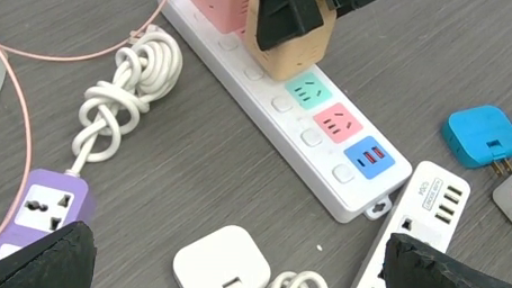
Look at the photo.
(1) When pixel columns are numbered from the right, which object has the smaller column index, the short white power strip at (432,201) or the long white power strip at (349,163)?
Solution: the short white power strip
(2) Does nudging the short white power strip at (432,201) on its right side, as the camera sees it, move it closer or farther, relative to the long white power strip at (349,163)?
Solution: closer
